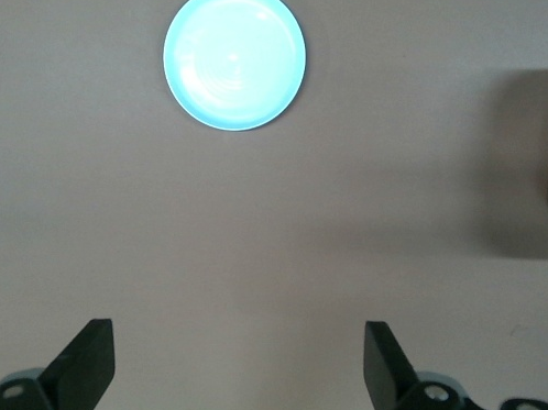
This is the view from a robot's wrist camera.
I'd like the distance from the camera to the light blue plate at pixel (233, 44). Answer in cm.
about 55.9 cm
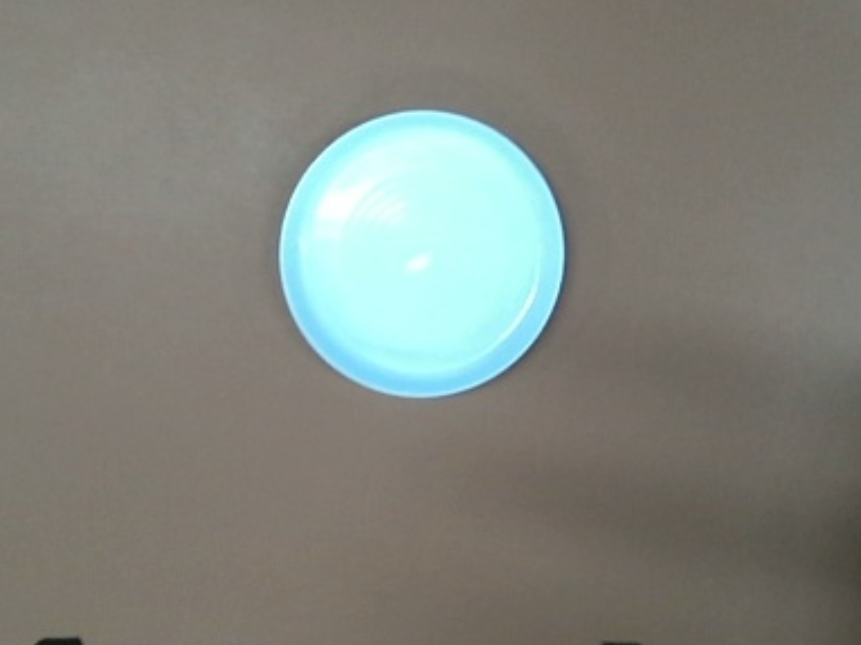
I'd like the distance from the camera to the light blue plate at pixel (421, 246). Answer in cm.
about 57.9 cm
